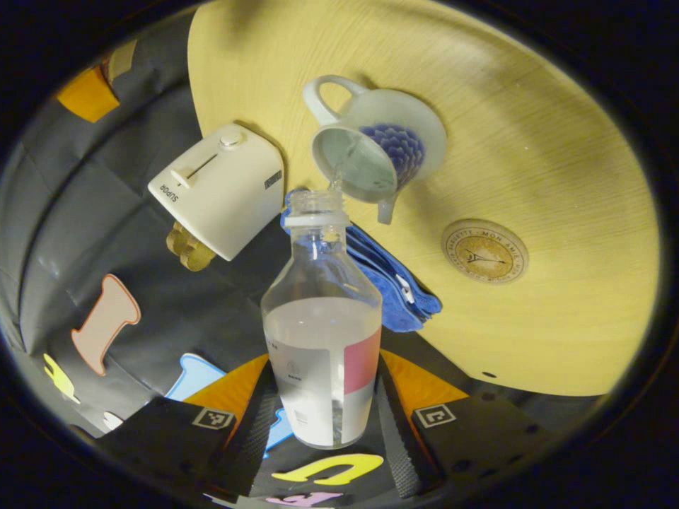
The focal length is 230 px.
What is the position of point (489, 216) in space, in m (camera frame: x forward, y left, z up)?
(0.181, -0.146, 0.042)

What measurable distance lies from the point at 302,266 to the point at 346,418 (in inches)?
3.90

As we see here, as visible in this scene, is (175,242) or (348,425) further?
(175,242)

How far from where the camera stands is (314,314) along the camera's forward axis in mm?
88

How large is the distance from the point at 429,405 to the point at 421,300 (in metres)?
0.33

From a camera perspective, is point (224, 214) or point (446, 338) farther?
point (446, 338)

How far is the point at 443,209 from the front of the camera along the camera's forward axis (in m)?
0.21

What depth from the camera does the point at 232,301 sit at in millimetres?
373

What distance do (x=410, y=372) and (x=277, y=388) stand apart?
75 mm

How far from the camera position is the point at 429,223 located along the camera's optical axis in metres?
0.25

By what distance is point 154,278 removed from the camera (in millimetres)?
327

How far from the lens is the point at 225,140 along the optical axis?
22.8 cm

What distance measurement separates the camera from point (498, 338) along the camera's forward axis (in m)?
0.35

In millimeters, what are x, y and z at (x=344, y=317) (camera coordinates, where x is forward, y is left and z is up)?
(89, -2, -29)

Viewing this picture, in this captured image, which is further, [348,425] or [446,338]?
[446,338]

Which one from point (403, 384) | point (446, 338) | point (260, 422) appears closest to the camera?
point (260, 422)

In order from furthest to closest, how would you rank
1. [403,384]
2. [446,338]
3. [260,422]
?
[446,338]
[403,384]
[260,422]

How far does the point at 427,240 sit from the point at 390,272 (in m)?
0.12

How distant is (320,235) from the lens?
0.326ft

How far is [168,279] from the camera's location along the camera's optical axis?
338mm

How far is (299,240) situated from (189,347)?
0.41 metres

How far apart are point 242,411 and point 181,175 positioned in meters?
0.27

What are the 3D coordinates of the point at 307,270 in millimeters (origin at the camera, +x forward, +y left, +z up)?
(99, 14, -8)
